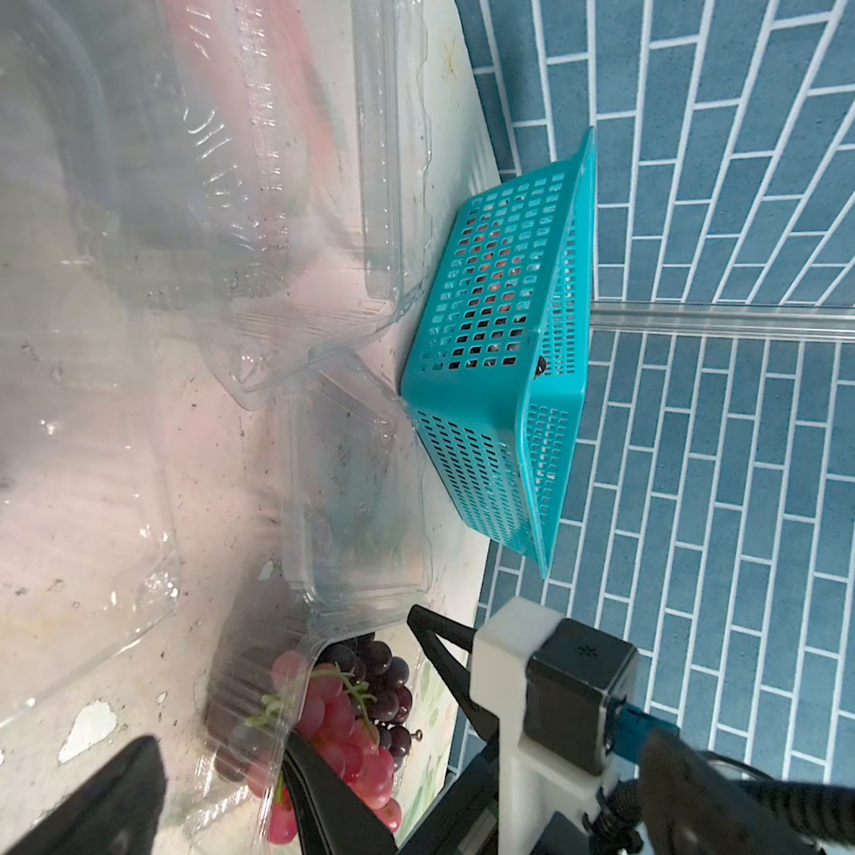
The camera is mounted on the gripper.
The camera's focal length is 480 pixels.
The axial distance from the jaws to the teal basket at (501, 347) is 26 centimetres.
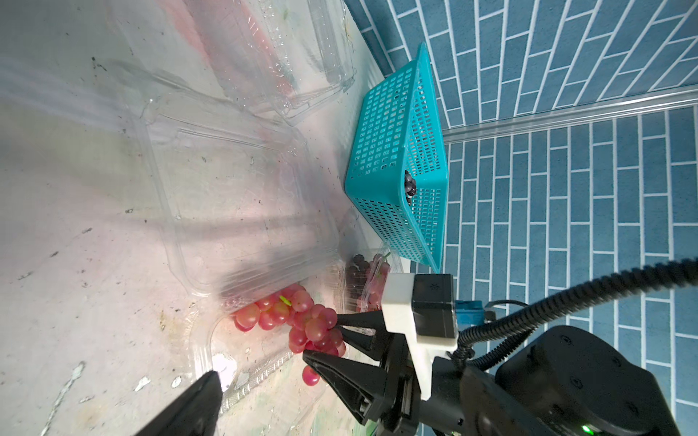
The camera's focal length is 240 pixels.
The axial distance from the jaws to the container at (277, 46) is 25 centimetres.
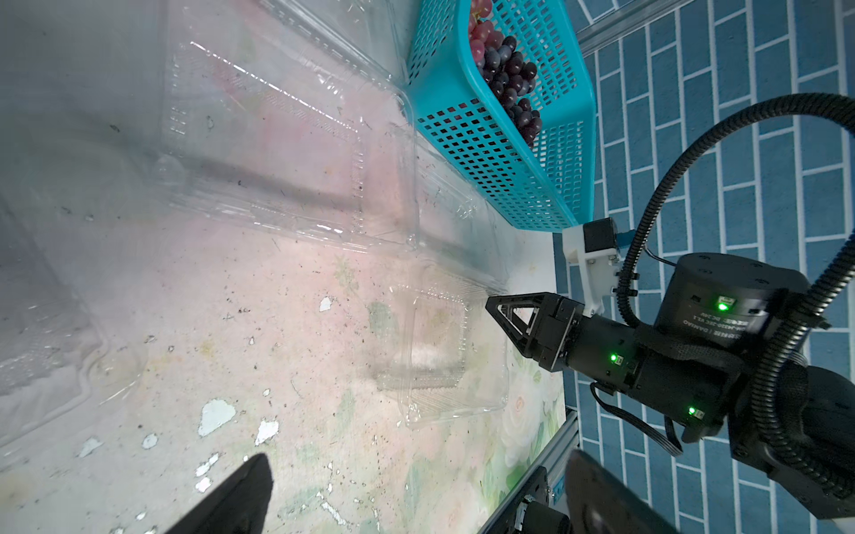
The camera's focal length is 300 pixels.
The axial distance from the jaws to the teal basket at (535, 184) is 29 centimetres.
